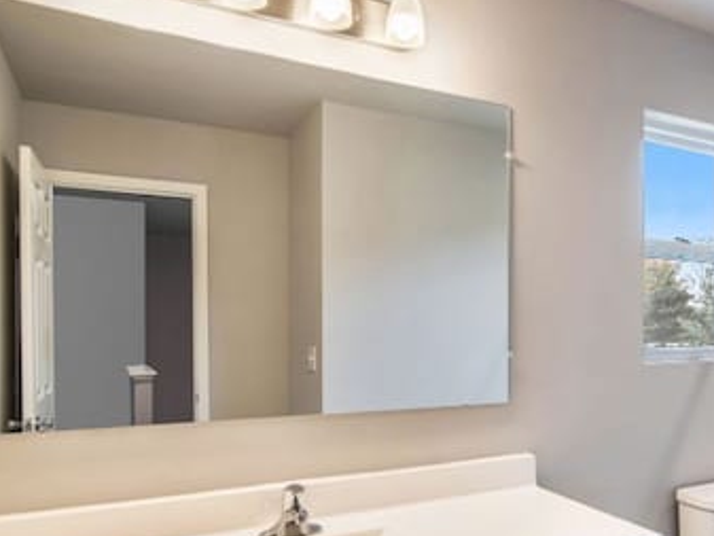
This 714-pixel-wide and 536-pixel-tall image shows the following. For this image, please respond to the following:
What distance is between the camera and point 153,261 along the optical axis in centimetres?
152

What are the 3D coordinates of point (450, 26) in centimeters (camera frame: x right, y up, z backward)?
(28, 68, -183)

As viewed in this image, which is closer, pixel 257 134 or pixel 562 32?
pixel 257 134

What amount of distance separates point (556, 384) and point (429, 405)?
453 millimetres

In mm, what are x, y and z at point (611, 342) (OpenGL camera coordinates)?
(843, -243, -1929)

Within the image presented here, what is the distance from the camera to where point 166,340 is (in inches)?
59.6

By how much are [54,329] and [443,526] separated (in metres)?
0.95

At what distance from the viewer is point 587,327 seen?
1905 mm

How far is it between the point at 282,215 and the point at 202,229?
0.19m

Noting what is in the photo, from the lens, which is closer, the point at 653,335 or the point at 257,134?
the point at 257,134

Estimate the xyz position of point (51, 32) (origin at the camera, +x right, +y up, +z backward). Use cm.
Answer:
(-61, 48, -151)

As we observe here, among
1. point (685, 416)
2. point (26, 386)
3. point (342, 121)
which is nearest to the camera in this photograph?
point (26, 386)

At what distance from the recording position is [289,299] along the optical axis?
5.23 ft

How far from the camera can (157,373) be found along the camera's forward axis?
150 centimetres

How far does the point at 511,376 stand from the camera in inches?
70.4

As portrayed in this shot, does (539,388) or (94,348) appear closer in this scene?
(94,348)

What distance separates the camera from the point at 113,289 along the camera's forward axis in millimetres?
1489

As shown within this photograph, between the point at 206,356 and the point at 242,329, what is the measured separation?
102 mm

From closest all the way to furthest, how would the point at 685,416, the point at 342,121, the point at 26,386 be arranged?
the point at 26,386 < the point at 342,121 < the point at 685,416

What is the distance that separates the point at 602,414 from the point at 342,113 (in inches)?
48.1

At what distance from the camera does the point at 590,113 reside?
1.98m

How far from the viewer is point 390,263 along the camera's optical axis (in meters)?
1.70

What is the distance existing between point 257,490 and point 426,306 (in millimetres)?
645
